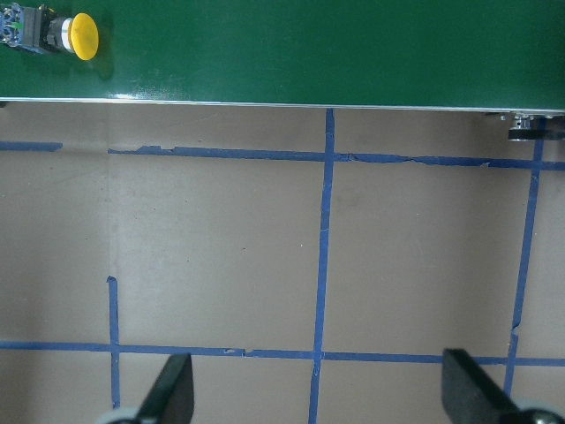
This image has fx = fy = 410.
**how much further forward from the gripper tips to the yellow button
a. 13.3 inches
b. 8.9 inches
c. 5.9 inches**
b

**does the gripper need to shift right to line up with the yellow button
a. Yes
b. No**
b

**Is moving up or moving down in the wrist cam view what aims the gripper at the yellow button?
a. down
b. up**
b

